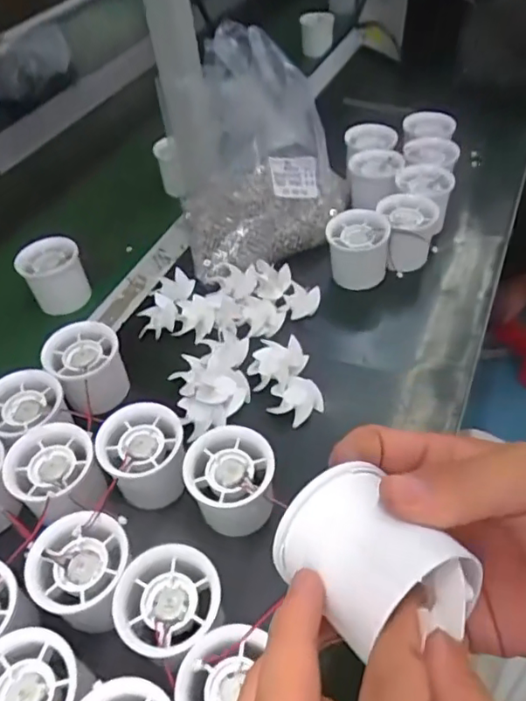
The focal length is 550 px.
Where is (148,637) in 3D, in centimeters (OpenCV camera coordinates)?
(-6.1, 15.2, 29.3)

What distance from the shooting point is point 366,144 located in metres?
0.61

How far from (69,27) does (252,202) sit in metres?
0.59

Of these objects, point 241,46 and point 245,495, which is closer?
point 245,495

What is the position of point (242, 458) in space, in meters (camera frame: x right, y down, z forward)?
(-0.013, 0.070, 0.360)

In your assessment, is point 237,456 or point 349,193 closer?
point 237,456

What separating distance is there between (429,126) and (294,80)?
0.722 feet

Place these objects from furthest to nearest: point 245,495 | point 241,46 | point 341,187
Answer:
1. point 341,187
2. point 241,46
3. point 245,495

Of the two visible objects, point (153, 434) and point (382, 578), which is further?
point (153, 434)

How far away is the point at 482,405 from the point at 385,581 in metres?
1.53

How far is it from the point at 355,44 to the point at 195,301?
650 millimetres

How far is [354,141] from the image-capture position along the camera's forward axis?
0.61m

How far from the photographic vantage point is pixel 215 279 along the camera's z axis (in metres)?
0.53

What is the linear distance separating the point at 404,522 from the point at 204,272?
15.13 inches

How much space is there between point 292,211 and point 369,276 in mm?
102

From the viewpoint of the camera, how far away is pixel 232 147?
1.789 feet

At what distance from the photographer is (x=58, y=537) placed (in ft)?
1.08

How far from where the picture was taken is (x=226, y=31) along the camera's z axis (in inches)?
17.99

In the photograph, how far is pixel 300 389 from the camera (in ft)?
1.43

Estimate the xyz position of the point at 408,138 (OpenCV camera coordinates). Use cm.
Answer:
(16.0, -23.3, 61.0)

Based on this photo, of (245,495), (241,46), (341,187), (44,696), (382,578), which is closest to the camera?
(382,578)

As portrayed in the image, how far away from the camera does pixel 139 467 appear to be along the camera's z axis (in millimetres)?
360

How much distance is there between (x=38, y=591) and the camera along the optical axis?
307 mm
